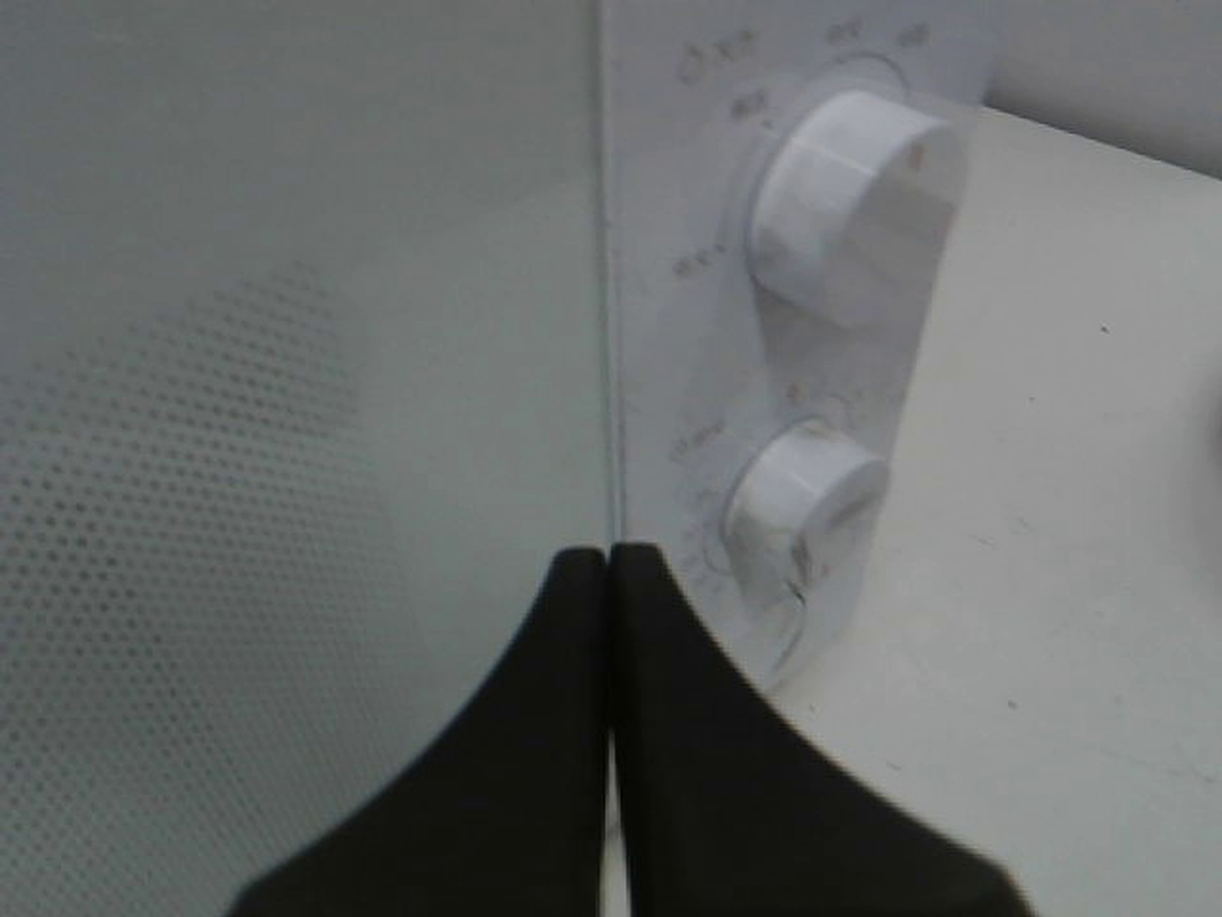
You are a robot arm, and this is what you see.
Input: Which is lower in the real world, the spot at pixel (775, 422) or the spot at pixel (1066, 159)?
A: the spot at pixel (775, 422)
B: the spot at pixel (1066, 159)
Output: B
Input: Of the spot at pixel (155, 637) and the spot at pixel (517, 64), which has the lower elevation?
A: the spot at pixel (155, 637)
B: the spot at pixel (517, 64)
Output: A
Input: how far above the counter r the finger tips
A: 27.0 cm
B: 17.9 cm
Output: B
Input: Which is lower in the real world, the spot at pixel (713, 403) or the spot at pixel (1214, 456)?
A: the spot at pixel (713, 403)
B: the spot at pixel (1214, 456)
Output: B
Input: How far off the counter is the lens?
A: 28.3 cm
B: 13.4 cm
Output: A
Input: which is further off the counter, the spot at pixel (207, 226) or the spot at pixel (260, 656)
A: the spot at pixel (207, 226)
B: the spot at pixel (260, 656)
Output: A
